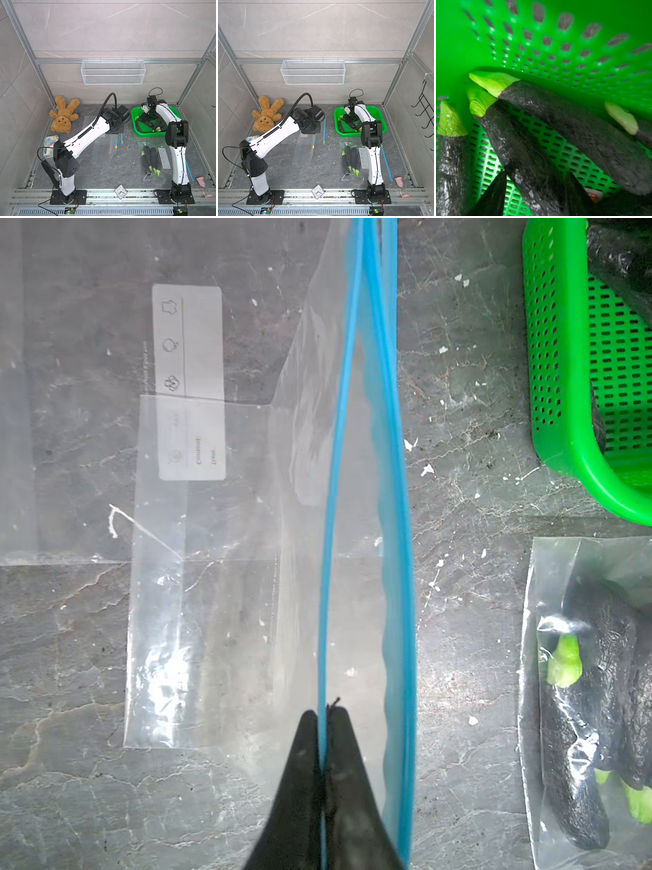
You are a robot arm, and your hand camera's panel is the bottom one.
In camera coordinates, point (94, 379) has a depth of 10.9 in.
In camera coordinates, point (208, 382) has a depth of 11.1 in.
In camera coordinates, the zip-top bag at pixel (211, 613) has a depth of 11.7 in.
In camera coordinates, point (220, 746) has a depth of 12.1 in.
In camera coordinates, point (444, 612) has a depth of 12.0 in.
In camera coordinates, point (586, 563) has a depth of 12.0 in.
